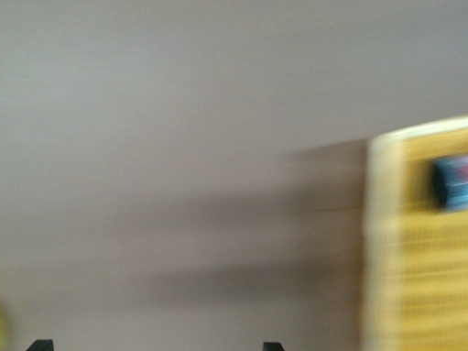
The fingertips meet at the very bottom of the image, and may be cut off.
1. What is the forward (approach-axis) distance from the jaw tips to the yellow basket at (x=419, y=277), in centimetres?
In the gripper's forward direction, the gap from the tips to the yellow basket measures 16.5 centimetres.
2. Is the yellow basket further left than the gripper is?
no
